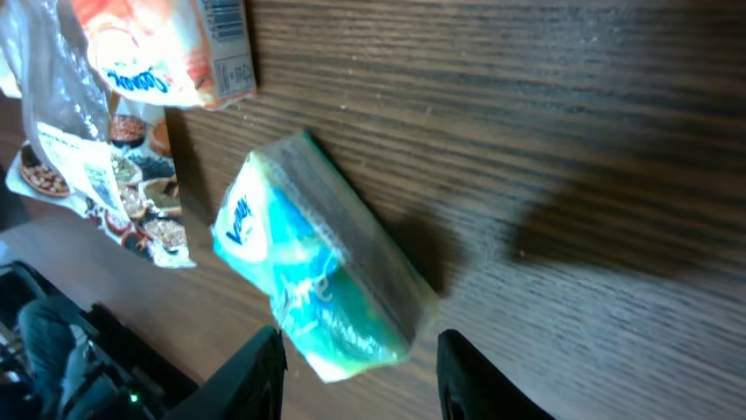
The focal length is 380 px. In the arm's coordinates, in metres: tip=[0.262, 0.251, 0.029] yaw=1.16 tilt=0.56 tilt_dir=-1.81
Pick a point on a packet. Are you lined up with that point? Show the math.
Packet: pixel (301, 238)
Where the gripper would land: (398, 309)
Gap right in the picture ~ -0.029 m
Gap up in the picture ~ 0.017 m
Picture right, in the arm's axes = (cos(yaw), sin(yaw)) = (cos(1.16), sin(1.16)) = (0.399, 0.917)
Picture up, in the arm's axes = (-sin(yaw), cos(yaw)) = (-0.917, 0.399)
Move = gap right * picture right + gap up * picture up = -0.029 * (0.399, 0.917) + 0.017 * (-0.917, 0.399) = (-0.027, -0.020) m
New position = tip + move = (0.262, 0.251) + (-0.027, -0.020) = (0.235, 0.231) m
Distance to move = sqrt((-0.027)**2 + (-0.020)**2) = 0.034 m
Lined up (within 0.02 m)? 0.034 >= 0.02, so no
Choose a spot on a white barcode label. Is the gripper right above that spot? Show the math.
White barcode label: pixel (78, 156)
Where the gripper would land: (398, 309)
Gap right in the picture ~ -0.152 m
Gap up in the picture ~ 0.016 m
Picture right, in the arm's axes = (cos(yaw), sin(yaw)) = (cos(1.16), sin(1.16)) = (0.399, 0.917)
Picture up, in the arm's axes = (-sin(yaw), cos(yaw)) = (-0.917, 0.399)
Move = gap right * picture right + gap up * picture up = -0.152 * (0.399, 0.917) + 0.016 * (-0.917, 0.399) = (-0.075, -0.133) m
New position = tip + move = (0.262, 0.251) + (-0.075, -0.133) = (0.187, 0.118) m
Distance to move = sqrt((-0.075)**2 + (-0.133)**2) = 0.153 m
Lined up (within 0.02 m)? 0.153 >= 0.02, so no
